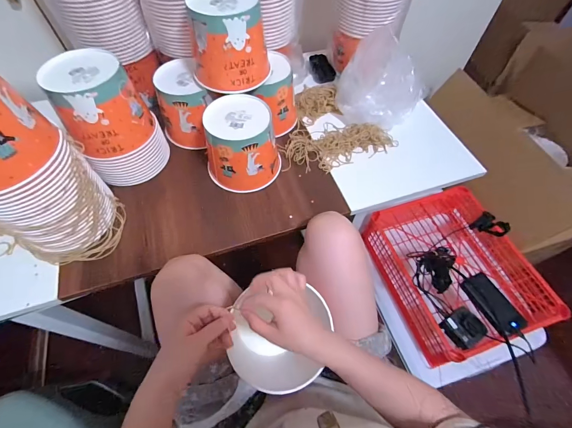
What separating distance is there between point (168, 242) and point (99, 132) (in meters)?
0.232

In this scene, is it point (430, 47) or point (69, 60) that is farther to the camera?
point (430, 47)

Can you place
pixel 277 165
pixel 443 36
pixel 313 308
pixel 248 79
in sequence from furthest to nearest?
pixel 443 36 → pixel 277 165 → pixel 248 79 → pixel 313 308

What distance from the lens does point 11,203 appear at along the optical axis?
433 millimetres

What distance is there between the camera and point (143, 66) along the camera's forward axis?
701 millimetres

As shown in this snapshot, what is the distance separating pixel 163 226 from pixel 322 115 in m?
0.475

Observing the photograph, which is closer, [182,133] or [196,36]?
[196,36]

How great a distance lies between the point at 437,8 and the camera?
1.222 meters

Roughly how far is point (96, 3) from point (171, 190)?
0.385 m

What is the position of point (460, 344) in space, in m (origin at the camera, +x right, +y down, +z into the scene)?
(0.438, 0.329, 0.738)

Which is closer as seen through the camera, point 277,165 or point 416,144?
point 277,165

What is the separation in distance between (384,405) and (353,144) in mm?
523

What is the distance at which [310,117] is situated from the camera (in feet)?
2.499

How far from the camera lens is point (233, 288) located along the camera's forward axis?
0.547 m

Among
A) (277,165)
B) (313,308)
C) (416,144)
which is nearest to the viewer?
(313,308)

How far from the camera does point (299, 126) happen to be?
0.743 metres

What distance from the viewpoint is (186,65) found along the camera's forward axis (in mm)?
650

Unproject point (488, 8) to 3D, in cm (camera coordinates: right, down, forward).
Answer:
(73.1, -74.3, 105.8)

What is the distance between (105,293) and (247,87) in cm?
65.3

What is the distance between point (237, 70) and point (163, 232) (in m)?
0.346

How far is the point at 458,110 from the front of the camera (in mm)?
1173

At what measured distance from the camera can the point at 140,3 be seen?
0.600 m

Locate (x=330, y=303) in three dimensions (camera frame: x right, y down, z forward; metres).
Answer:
(0.073, 0.147, 0.478)
